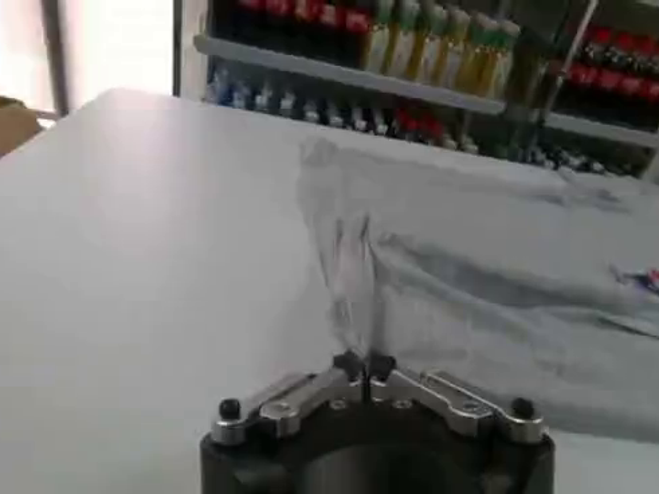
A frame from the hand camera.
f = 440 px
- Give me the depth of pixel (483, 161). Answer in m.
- About 0.564 metres.
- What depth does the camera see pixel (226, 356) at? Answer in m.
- Roughly 0.221 metres from the viewpoint.
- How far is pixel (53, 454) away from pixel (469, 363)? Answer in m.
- Estimated: 0.192 metres.
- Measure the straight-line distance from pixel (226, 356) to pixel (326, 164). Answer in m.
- Approximately 0.270 metres.
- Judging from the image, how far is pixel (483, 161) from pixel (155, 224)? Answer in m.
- Best guess: 0.420 metres.
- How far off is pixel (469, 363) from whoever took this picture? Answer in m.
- Maybe 0.235 metres.
